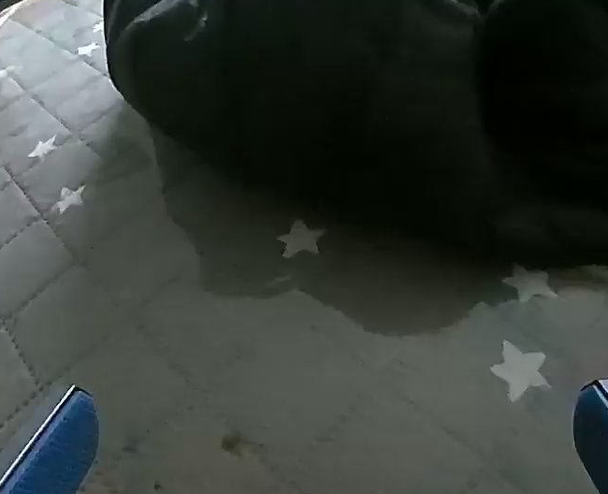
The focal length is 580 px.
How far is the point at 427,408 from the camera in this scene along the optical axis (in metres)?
0.22

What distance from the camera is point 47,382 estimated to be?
25.4 centimetres

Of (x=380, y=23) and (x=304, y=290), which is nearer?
(x=380, y=23)

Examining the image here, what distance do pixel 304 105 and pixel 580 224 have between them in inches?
5.23

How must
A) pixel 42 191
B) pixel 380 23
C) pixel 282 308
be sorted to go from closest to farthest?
1. pixel 380 23
2. pixel 282 308
3. pixel 42 191

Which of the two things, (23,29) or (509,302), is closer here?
(509,302)

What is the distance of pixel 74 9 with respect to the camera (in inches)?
22.85

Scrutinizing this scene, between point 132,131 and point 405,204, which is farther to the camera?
point 132,131

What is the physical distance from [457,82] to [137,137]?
234 mm

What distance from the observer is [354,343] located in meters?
0.24

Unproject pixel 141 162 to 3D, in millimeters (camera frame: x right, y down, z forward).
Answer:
(-104, -53, 356)

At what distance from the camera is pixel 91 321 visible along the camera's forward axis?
27.5 cm

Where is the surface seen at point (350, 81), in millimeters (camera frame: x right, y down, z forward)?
(19, -67, 229)

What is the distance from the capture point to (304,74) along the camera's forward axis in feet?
0.77

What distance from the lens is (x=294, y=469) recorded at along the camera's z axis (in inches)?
8.26

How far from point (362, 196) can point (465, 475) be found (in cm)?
13.1

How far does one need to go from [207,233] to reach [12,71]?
350 millimetres

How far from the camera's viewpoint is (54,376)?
0.26m

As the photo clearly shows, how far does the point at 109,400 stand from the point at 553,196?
8.57 inches

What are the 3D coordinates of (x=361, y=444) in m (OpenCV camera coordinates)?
(0.021, 0.076, 0.212)

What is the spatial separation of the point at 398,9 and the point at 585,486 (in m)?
0.20

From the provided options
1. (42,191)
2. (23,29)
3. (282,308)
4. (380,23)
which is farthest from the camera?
(23,29)

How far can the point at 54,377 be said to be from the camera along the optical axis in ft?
0.83
